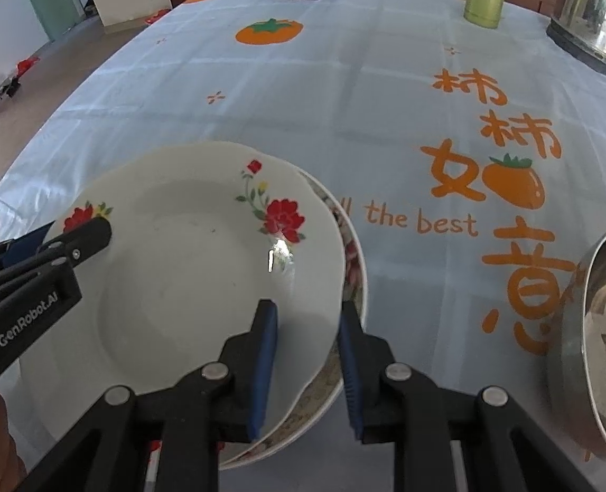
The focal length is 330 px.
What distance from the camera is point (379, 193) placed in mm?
206

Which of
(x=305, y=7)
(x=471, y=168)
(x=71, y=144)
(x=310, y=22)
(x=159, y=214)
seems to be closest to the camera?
(x=159, y=214)

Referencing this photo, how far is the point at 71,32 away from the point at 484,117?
608.1cm

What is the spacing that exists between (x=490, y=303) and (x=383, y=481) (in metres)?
0.113

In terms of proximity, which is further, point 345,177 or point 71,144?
point 71,144

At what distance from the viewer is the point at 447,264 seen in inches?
6.95

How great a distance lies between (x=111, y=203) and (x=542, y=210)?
28.9 centimetres

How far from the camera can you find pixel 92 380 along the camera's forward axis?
0.136m

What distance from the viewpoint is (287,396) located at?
0.110 metres

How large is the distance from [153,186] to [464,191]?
0.201 meters

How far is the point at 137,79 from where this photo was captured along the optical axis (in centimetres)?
33.1

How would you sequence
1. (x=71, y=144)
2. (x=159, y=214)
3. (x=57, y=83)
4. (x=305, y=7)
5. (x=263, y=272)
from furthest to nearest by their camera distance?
(x=57, y=83) > (x=305, y=7) > (x=71, y=144) > (x=159, y=214) > (x=263, y=272)

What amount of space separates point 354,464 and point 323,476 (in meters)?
0.016

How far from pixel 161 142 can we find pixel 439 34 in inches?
14.20

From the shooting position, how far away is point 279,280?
0.149 m

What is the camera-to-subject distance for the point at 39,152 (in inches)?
11.37

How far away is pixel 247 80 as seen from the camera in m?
0.291

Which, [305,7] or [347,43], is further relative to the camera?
[305,7]

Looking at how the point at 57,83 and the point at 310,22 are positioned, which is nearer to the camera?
the point at 310,22

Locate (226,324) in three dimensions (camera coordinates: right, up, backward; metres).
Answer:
(-0.037, -0.039, -0.152)

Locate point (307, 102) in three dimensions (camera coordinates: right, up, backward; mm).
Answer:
(4, 124, -262)

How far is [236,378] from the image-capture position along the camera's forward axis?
8.1 cm

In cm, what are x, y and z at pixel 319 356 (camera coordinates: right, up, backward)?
(0.6, -4.1, -11.4)
